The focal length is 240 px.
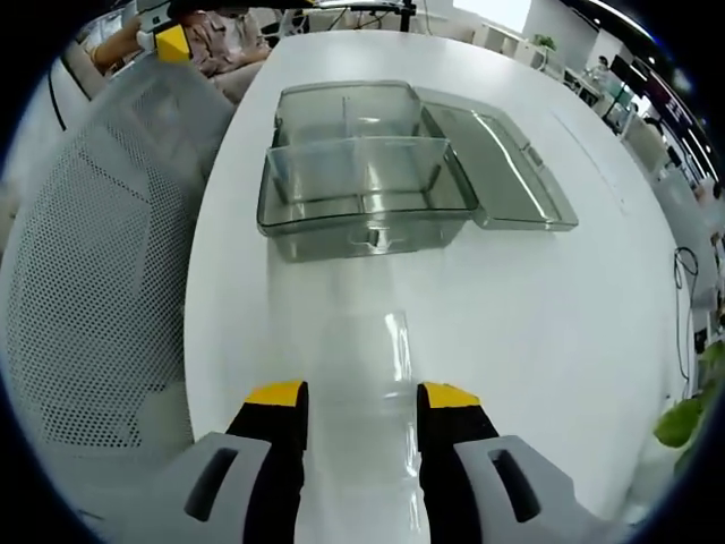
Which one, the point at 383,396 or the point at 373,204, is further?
the point at 373,204

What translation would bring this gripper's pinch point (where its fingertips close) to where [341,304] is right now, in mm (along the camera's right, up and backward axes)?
(-17, 46, -15)

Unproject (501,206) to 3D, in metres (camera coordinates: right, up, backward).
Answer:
(0.089, 0.045, -0.132)

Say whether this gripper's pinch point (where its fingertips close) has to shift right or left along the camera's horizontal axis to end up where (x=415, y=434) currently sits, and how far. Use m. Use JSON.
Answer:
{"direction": "right", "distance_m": 0.025}

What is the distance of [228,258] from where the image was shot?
14.9 centimetres

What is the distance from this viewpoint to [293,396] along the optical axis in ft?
0.29

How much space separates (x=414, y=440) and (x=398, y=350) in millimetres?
56

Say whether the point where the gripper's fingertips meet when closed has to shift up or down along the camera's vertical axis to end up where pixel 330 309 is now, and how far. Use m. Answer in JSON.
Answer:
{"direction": "up", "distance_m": 0.042}

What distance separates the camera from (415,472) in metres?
0.10

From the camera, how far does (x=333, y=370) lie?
0.414 ft

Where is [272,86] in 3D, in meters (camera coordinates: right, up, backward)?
(-0.133, 0.278, -0.249)

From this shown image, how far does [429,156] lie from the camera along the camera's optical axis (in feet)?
0.45

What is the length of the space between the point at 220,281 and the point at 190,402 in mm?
88

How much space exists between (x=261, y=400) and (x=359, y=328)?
0.07 meters

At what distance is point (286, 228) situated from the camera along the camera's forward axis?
0.344ft

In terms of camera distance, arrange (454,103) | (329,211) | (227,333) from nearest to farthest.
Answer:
(227,333) → (329,211) → (454,103)

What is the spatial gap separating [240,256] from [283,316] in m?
0.06

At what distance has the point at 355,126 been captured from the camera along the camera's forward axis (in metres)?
0.20

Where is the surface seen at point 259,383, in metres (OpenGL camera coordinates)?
(-0.061, -0.062, -0.121)

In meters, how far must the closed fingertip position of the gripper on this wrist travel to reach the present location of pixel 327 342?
0.04

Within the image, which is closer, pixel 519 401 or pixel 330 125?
pixel 519 401

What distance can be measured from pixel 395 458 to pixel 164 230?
0.817 feet

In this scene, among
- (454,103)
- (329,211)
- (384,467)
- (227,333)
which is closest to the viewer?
(384,467)

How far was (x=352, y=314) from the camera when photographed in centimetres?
13.8

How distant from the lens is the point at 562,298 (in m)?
0.14

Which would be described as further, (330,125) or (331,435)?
(330,125)

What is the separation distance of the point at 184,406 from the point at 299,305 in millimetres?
119
